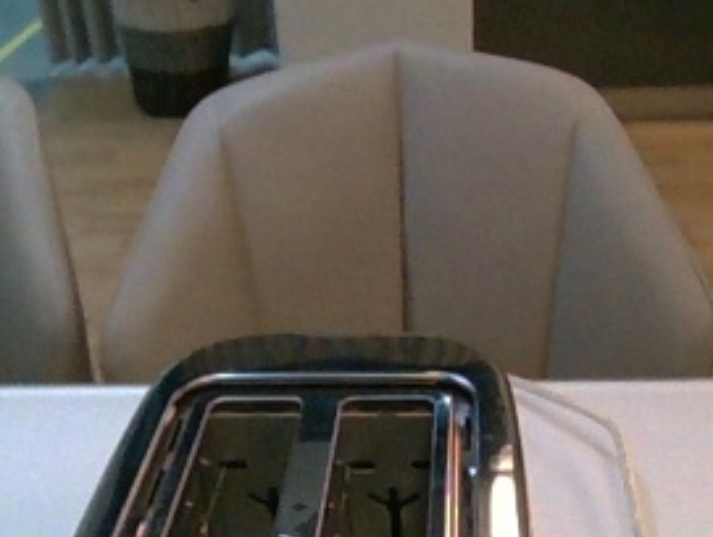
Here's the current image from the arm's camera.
Q: I want to know how far point (338, 327) is from point (609, 127). Measure in inches. Number only.
A: 11.5
Q: What's nearer the camera in this picture, point (609, 127) or point (711, 475)?
A: point (711, 475)
Q: Tell me the distance between the camera and point (672, 480). Measure in inches. Number only.
A: 25.9
Q: Tell me the distance between the camera and point (338, 327). Measure in inches. Number only.
A: 37.1
Q: If I'm looking through this camera, how far away is point (348, 182) (inches)? Number only.
A: 36.7
Q: How much distance separates the camera from point (451, 190) (inches)? Number only.
A: 36.4
